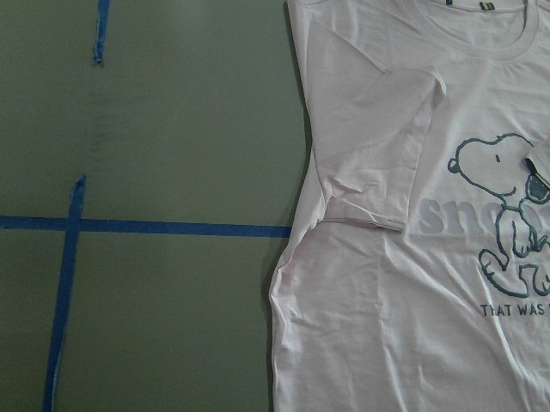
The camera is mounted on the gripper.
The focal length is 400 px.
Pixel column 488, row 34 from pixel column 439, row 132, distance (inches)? 6.2 in
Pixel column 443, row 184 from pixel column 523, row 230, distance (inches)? 3.7 in
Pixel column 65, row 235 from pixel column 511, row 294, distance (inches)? 15.7 in
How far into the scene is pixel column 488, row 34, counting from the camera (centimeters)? 46.5 cm
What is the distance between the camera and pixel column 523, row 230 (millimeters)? 399 mm
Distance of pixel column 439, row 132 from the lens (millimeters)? 412 mm
